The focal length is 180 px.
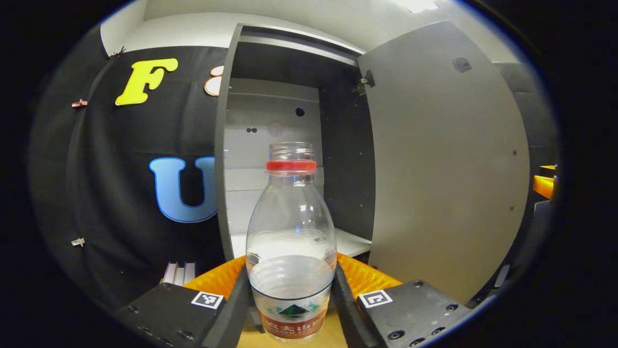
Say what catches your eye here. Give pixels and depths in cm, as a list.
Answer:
- bottle [291, 246]: 9.0 cm
- open cabinet [274, 134]: 59.7 cm

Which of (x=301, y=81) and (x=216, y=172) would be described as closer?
(x=216, y=172)

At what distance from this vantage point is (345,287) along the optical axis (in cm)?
8.4

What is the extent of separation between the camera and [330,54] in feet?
1.29

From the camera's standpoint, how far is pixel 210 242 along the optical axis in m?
0.62

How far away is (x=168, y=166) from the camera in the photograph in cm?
54.2

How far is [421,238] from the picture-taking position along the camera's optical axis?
31.0 cm

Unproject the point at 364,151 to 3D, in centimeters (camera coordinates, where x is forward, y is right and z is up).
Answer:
(48.1, 15.9, 7.1)

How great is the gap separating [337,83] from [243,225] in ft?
2.16

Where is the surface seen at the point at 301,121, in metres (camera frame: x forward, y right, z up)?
(0.652, -0.026, 0.228)

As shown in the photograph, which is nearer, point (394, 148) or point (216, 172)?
point (216, 172)

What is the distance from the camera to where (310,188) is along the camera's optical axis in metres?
0.11

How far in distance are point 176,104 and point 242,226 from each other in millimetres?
661

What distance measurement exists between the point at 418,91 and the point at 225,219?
47.6cm

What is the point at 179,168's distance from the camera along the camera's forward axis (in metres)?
0.57

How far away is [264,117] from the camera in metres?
0.58

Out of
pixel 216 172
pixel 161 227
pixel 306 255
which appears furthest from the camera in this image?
pixel 161 227

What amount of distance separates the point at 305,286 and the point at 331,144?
580mm
